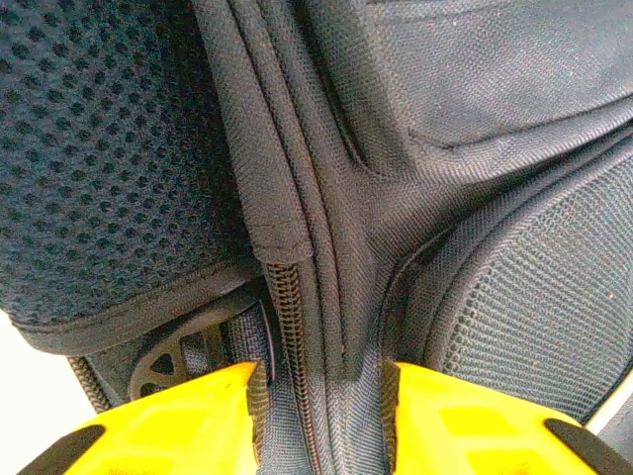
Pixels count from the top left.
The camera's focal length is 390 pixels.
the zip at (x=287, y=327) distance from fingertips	0.7in
